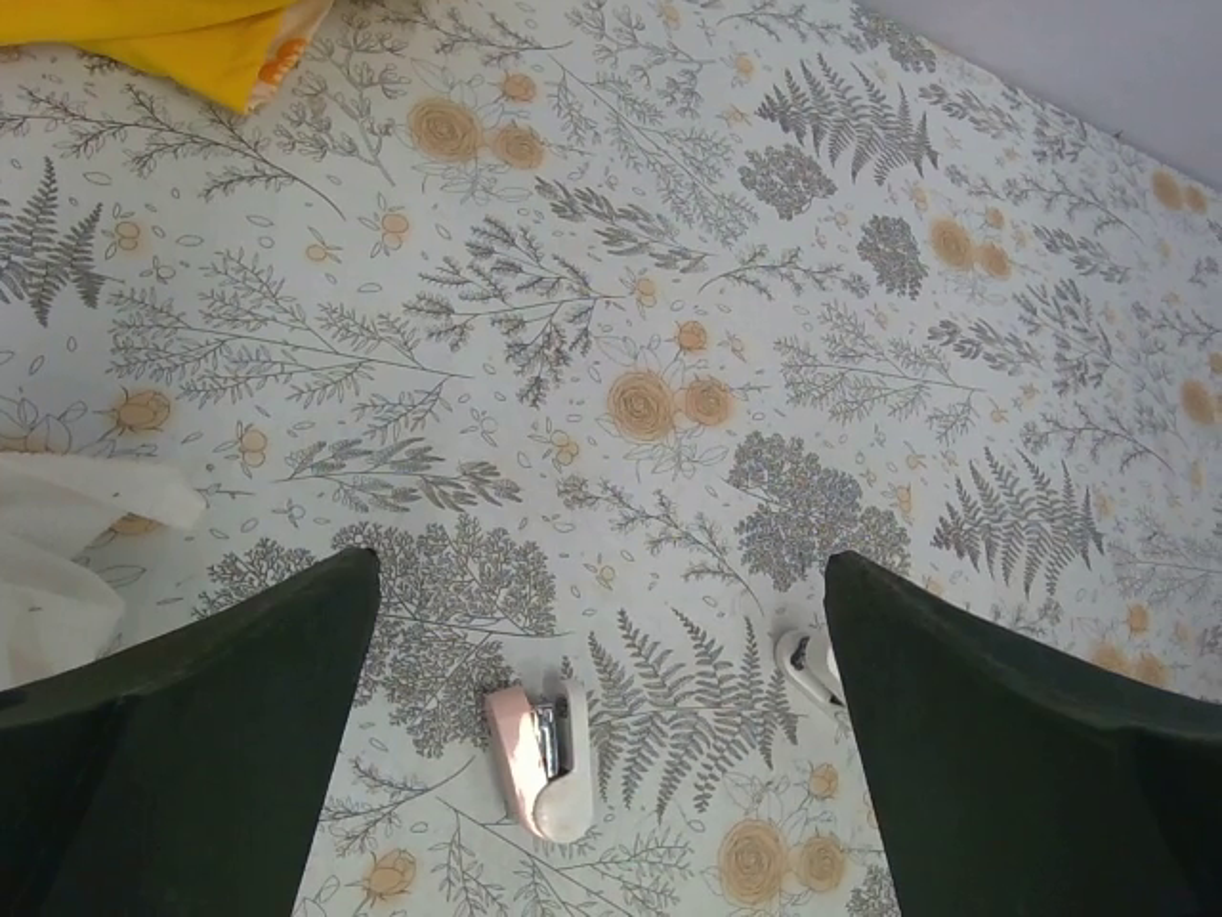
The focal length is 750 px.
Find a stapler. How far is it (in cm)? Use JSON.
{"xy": [541, 740], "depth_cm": 31.6}
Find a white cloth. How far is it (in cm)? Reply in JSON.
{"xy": [62, 616], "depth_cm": 24.4}
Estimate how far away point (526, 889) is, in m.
0.324
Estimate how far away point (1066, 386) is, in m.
0.538
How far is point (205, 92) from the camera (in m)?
0.337
